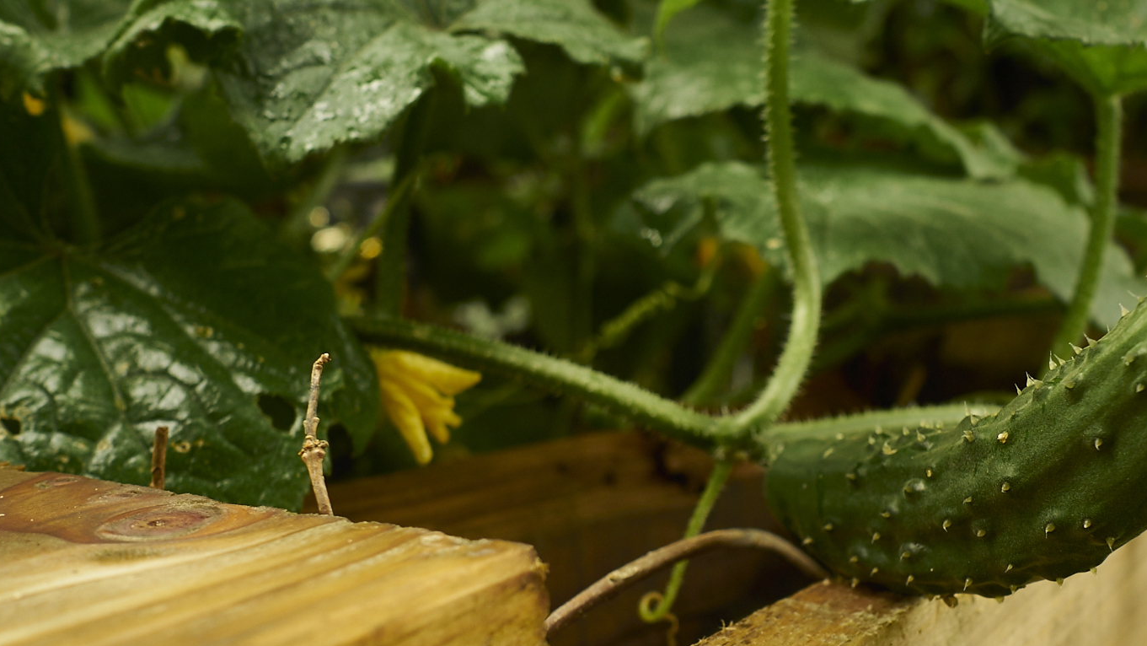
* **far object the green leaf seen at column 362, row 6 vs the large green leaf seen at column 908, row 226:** The large green leaf.
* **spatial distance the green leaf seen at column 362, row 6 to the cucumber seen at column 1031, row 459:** 18.9 centimeters.
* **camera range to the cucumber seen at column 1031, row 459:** 24.8 centimeters.
